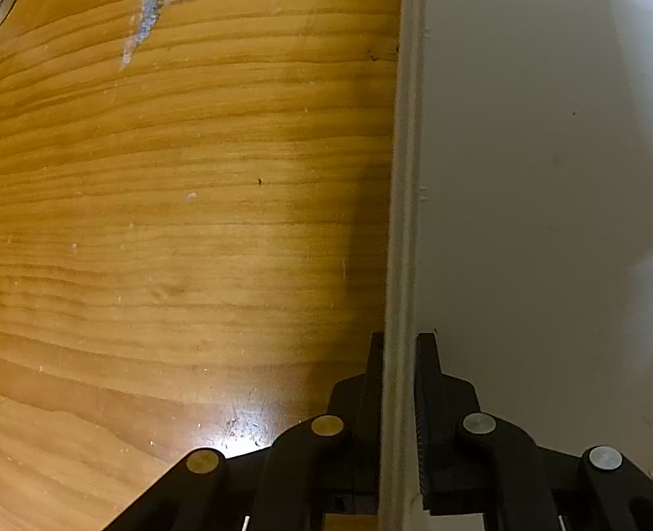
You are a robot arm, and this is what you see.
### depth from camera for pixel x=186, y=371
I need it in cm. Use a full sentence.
The distance from the camera to pixel x=186, y=371 is 14.3 cm.

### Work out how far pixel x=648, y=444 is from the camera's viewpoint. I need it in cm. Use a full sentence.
Pixel x=648, y=444 sits 11.8 cm from the camera.

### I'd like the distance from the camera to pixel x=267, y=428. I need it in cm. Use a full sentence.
The scene depth at pixel x=267, y=428 is 14.0 cm.

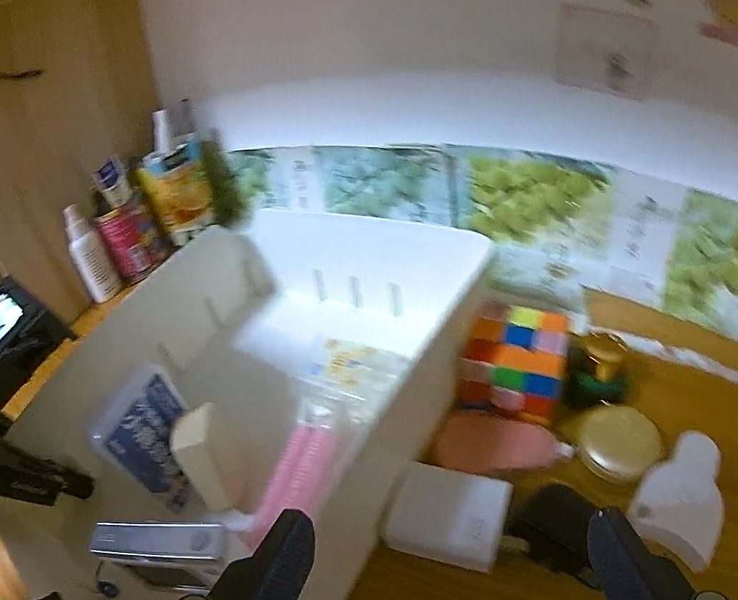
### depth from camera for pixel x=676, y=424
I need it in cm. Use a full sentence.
The distance from the camera to pixel x=676, y=424 is 23.2 cm.

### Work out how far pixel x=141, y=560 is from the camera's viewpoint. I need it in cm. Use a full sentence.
Pixel x=141, y=560 sits 17.6 cm from the camera.

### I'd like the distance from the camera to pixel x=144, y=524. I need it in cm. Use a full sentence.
The scene depth at pixel x=144, y=524 is 18.7 cm.

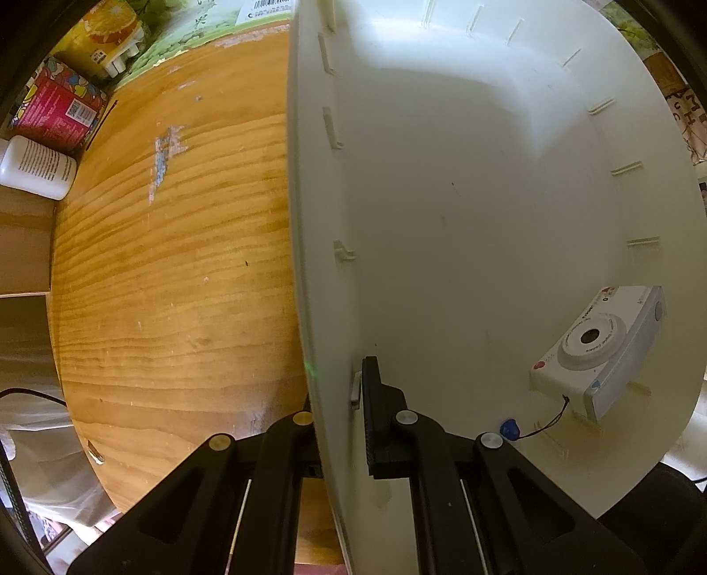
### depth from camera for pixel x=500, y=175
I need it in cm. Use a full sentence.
The distance from the camera to pixel x=500, y=175 is 13.0 cm.

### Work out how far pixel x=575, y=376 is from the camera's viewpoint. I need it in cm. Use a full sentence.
Pixel x=575, y=376 sits 9.7 cm from the camera.

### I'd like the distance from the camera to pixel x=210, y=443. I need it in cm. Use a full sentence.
The scene depth at pixel x=210, y=443 is 6.3 cm.

